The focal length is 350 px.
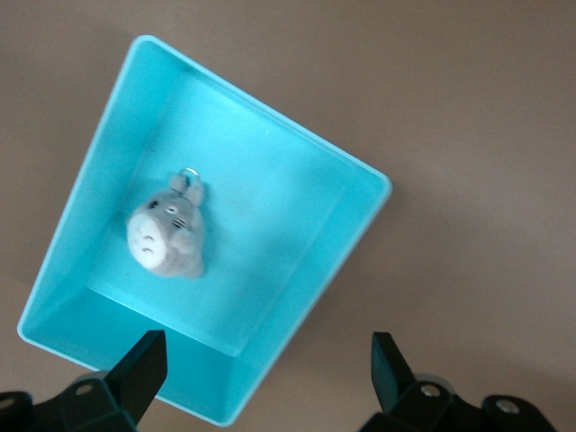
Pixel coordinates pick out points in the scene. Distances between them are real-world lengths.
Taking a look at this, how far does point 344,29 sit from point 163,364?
35.1 centimetres

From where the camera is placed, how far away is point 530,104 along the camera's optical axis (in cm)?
38.1

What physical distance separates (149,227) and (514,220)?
0.419 meters

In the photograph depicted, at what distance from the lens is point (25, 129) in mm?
385

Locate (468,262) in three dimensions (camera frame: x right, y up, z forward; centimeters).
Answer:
(22.3, -5.3, 43.5)

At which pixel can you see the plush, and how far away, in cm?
(166,237), 34.5 cm

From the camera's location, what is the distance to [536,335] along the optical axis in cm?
46.7

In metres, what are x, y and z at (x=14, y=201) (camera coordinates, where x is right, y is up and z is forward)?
(-0.327, 0.022, 0.409)

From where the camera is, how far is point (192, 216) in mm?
368

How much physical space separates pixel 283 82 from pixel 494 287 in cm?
36.5

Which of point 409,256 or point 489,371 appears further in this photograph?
point 489,371

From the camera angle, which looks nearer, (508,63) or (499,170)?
(508,63)

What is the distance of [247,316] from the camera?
456 mm

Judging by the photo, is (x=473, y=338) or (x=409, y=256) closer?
(x=409, y=256)

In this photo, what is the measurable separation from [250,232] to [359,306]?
6.74 inches

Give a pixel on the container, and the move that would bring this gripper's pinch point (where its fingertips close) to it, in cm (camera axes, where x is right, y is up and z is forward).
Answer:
(270,224), offset (-1.4, 5.7, 25.5)

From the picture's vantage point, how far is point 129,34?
1.176ft

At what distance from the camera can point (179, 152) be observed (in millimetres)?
394

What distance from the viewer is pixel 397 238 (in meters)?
0.426
